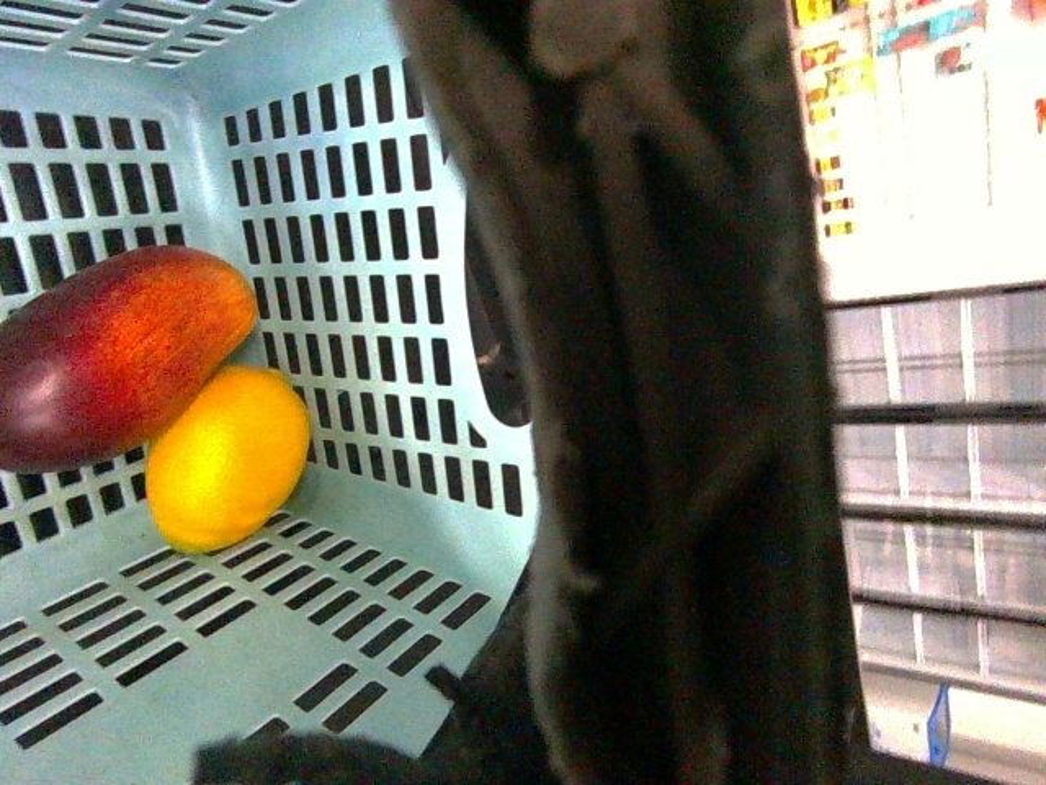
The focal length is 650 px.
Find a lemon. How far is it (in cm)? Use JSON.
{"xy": [226, 465], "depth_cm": 28.1}
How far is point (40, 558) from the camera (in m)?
0.266
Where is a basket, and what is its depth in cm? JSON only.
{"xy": [252, 131], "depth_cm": 28.2}
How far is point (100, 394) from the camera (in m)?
0.228
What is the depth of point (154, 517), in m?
0.287
